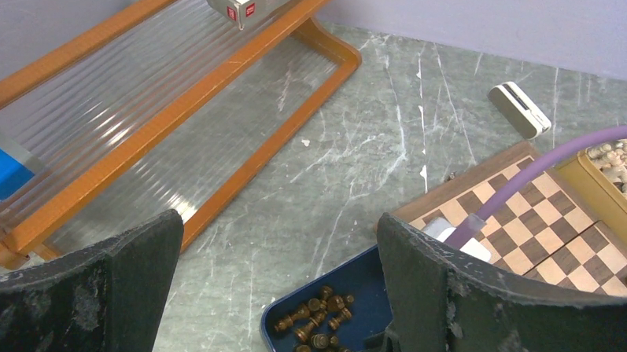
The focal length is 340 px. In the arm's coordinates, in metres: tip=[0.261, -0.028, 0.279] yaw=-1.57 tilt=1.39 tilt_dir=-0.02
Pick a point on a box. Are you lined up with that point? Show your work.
Box: pixel (245, 4)
Where the gripper would land if it went straight down: (256, 305)
Error right in the image ≈ -0.034 m
Error up in the image ≈ 0.260 m
Image right, in the arm's axes = (cos(yaw), sin(yaw)) = (cos(-1.57), sin(-1.57)) = (0.001, -1.000)
Image up, in the arm's axes = (-sin(yaw), cos(yaw)) = (1.000, 0.001)
Move = error right × image right + error up × image up = -0.034 × (0.001, -1.000) + 0.260 × (1.000, 0.001) = (0.260, 0.034) m
New position = tip + move = (0.261, -0.028) + (0.260, 0.034) = (0.521, 0.006) m
Distance to move = √(0.260² + 0.034²) = 0.262 m
Lined up (within 0.02 m)? 0.262 ≥ 0.02, so no
